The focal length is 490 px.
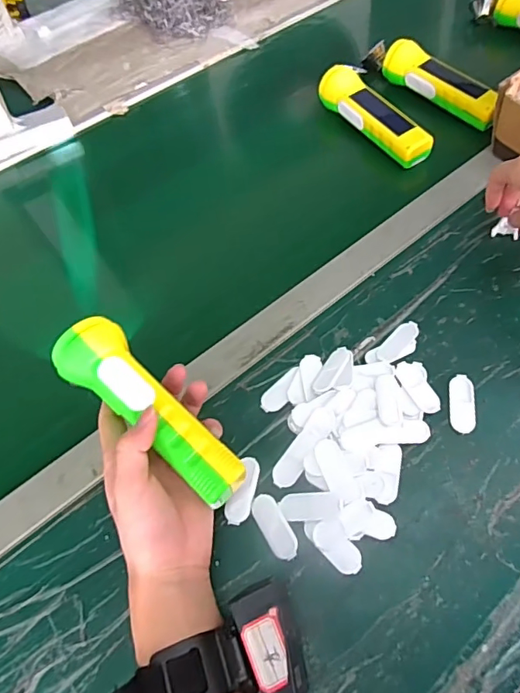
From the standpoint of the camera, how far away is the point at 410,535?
1.189ft

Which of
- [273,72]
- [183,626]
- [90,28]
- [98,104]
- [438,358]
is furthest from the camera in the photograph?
[273,72]

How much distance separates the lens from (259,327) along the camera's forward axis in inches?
18.45

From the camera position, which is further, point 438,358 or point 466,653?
point 438,358

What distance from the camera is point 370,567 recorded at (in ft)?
1.171

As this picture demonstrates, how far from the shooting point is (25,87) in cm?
71.6

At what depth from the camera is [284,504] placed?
38.1 cm

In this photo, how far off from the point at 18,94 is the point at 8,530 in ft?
2.013

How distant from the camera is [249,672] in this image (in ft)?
1.008

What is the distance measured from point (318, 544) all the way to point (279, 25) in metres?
0.750

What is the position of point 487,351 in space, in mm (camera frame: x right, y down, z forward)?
(205, 5, 425)

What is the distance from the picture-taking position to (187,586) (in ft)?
1.058

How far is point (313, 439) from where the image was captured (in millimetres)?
393

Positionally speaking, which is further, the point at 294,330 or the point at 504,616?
the point at 294,330

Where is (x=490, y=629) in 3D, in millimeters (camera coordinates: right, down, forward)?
(157, 191, 330)

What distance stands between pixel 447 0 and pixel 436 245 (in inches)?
29.64

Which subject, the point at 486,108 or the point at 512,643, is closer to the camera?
the point at 512,643

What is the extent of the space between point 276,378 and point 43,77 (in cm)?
61.0

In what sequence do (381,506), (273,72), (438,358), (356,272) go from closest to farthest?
(381,506), (438,358), (356,272), (273,72)

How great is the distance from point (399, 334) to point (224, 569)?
24.1 centimetres

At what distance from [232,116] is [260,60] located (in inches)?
4.74

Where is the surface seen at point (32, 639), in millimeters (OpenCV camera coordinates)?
(-155, 202, 366)

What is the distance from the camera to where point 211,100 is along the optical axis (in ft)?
3.173
